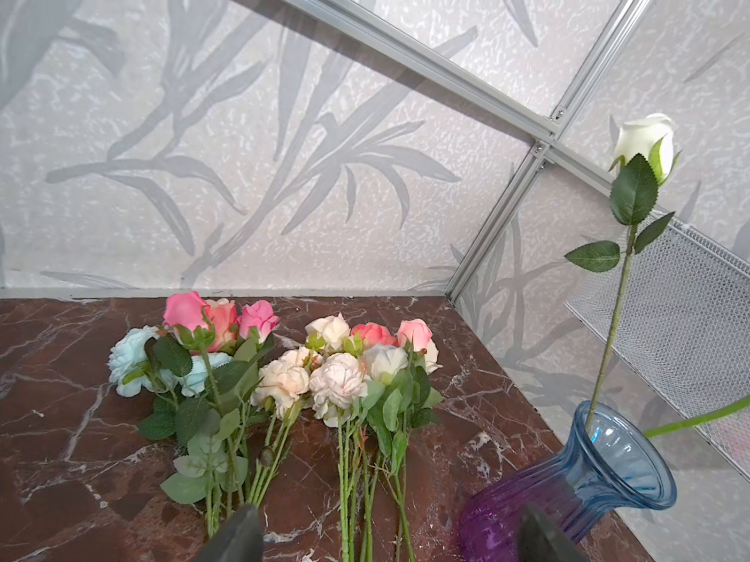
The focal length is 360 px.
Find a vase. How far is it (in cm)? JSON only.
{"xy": [609, 470], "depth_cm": 29.9}
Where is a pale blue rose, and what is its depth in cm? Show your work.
Pixel: (128, 354)
Edges: (130, 396), (133, 328)
Size in the image = sqrt((133 - 130)^2 + (396 - 328)^2) = 68 px
True size: about 7.0 cm
Distance = focal length * true size / size in the image = 360 * 7.0 / 68 = 37.1 cm
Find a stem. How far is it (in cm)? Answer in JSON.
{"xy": [631, 232], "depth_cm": 33.7}
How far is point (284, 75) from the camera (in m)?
0.446
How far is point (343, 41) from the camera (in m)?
0.453
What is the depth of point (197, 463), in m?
0.345
